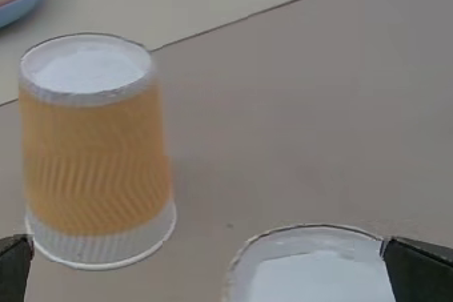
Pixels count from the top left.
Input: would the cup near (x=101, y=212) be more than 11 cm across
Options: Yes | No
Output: No
